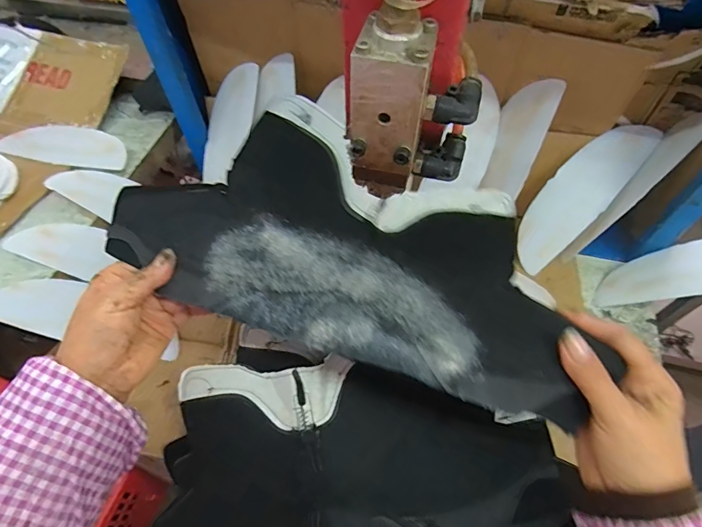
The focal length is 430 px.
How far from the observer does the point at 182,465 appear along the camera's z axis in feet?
1.469

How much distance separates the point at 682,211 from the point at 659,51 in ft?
0.592

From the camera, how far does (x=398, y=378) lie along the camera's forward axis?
41.7 cm

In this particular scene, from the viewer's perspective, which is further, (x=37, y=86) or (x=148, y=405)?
(x=37, y=86)

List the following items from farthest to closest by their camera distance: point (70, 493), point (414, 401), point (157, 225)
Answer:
point (414, 401)
point (157, 225)
point (70, 493)

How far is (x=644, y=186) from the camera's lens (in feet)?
1.645

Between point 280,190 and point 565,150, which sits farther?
point 565,150

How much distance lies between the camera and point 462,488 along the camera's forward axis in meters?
0.374

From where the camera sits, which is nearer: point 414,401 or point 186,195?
point 186,195

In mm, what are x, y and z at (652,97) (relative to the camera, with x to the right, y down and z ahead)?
(350, -192, 494)

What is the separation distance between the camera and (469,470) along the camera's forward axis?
1.252ft

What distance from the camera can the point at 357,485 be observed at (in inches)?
14.91

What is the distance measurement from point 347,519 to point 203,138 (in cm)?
51.6

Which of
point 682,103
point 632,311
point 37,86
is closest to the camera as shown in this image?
point 682,103

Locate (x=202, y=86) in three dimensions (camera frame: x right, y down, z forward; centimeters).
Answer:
(-20.0, -23.9, 57.5)

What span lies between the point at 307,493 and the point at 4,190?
0.561 m

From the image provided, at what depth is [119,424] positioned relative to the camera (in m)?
0.315

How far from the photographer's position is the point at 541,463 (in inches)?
14.48

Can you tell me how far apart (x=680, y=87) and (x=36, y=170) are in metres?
0.823

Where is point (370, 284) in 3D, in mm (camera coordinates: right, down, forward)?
(16, 17, 337)

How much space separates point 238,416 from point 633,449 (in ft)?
1.080

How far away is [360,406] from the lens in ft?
1.335

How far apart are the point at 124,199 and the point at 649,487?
0.429 m
